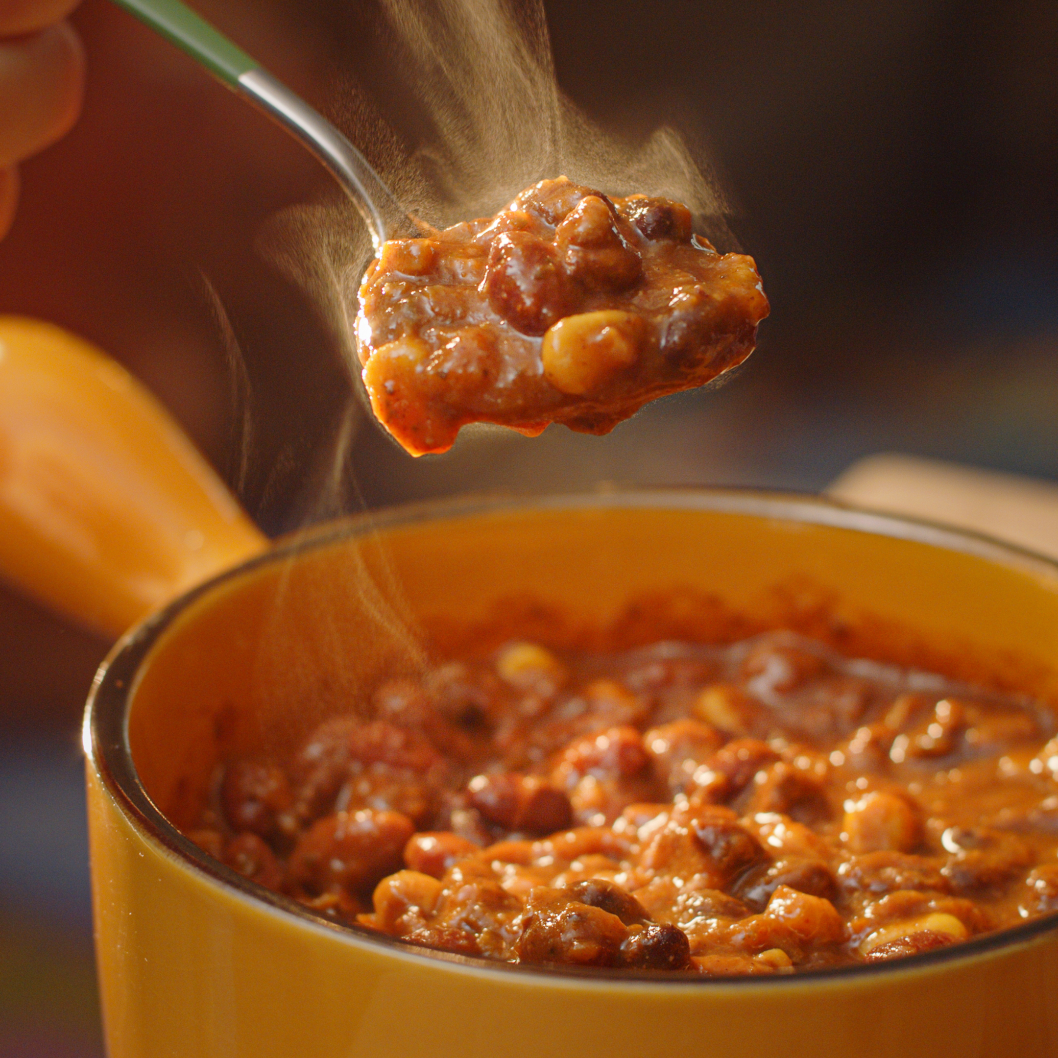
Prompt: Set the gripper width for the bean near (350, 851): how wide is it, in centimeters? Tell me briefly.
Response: 0.9cm, roughly.

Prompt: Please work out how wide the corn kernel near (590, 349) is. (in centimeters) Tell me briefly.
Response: Around 0.8cm, I'd say.

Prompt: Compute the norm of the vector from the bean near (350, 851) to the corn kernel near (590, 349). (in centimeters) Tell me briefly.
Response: I'd say 6.5cm.

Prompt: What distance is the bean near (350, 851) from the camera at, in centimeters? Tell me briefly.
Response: Roughly 20.7cm from the viewpoint.

